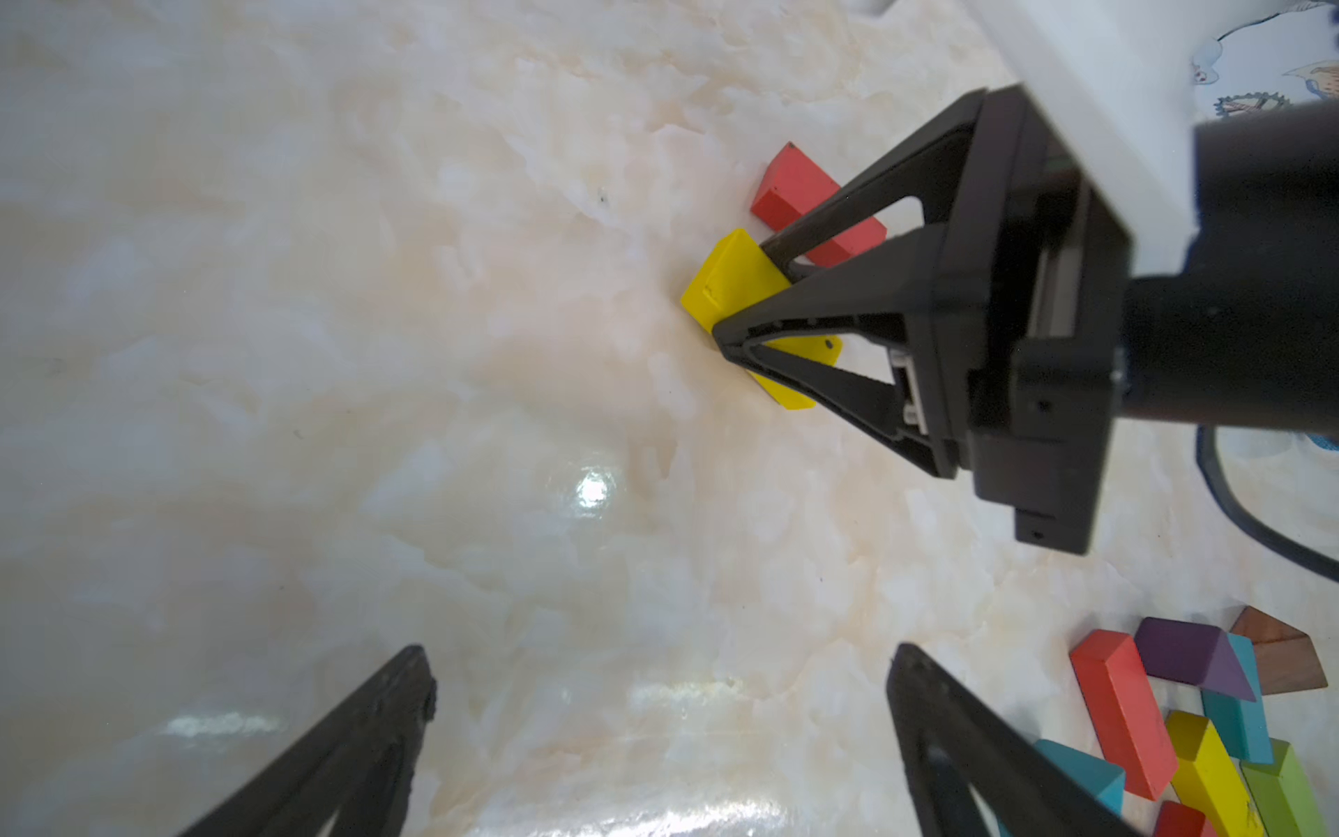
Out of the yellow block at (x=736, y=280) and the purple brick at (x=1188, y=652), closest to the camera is the yellow block.
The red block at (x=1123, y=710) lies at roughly 21.1 cm from the camera.
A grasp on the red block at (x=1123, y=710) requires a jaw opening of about 3.0 cm.
